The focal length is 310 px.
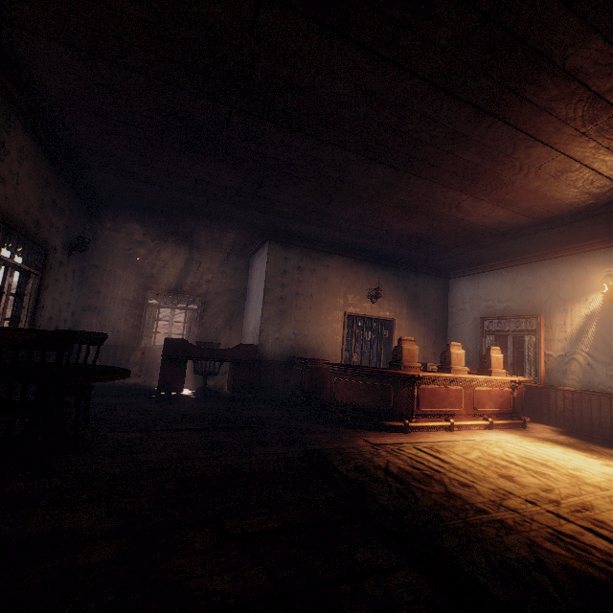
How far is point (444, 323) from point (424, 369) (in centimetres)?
215

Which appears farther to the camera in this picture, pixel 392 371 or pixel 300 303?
pixel 300 303

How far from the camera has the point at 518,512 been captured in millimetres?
2580

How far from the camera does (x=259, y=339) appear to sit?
720 centimetres

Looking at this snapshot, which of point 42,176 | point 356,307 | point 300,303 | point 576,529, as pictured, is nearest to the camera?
point 576,529

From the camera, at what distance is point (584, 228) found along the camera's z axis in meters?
5.87

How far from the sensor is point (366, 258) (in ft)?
27.8

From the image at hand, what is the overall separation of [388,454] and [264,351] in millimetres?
4054

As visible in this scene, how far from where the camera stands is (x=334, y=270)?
8.16m

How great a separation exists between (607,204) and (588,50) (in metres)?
3.47

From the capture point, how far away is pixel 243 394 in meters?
6.69

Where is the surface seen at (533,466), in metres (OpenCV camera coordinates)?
(2.80, 1.98, 3.78)

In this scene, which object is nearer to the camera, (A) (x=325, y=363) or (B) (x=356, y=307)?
(A) (x=325, y=363)

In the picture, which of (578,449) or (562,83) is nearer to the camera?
(562,83)

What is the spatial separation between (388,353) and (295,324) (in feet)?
9.77

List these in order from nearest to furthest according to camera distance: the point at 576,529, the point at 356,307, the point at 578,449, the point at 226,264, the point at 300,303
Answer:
1. the point at 576,529
2. the point at 578,449
3. the point at 300,303
4. the point at 356,307
5. the point at 226,264

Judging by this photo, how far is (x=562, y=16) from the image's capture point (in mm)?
2357

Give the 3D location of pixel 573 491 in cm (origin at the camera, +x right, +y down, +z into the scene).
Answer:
(272, 189, 313)

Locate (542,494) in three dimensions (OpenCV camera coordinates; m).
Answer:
(2.31, 1.84, 3.00)

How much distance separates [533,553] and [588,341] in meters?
6.10

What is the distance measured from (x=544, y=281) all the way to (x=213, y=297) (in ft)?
27.6

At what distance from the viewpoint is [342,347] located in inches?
315

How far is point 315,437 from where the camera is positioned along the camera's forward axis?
172 inches
